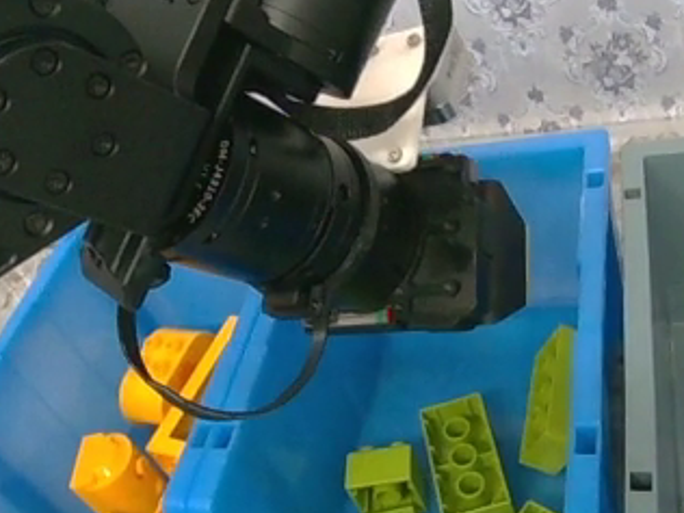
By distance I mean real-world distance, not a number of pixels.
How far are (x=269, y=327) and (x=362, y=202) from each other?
12.0 cm

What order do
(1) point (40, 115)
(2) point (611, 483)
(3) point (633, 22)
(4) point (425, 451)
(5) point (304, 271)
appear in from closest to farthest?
(1) point (40, 115)
(5) point (304, 271)
(2) point (611, 483)
(4) point (425, 451)
(3) point (633, 22)

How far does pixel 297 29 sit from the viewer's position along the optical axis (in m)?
0.228

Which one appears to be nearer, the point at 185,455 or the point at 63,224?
the point at 63,224

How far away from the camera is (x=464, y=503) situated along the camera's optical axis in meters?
0.383

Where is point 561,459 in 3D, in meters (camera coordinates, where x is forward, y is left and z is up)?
(0.385, -0.100, -0.093)

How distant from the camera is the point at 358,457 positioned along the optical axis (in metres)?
0.406

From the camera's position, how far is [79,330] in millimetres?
481

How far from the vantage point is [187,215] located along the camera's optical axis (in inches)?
8.79

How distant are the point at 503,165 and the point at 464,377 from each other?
0.397 feet

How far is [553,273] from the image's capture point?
0.447m

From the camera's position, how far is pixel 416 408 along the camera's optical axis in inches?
17.93

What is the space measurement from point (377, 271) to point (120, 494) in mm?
223

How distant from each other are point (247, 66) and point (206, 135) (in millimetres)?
24

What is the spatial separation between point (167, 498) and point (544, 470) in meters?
0.176

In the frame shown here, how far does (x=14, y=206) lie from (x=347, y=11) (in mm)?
103

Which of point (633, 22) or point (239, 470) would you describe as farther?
point (633, 22)

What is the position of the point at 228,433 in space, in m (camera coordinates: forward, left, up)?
(0.348, 0.047, -0.073)

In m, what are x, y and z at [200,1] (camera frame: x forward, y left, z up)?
(0.210, 0.035, 0.064)

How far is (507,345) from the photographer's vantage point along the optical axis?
18.30 inches

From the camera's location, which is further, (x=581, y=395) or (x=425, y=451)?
(x=425, y=451)

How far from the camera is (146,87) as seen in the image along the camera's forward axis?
196mm

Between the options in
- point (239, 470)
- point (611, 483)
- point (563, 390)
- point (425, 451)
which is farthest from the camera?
point (425, 451)
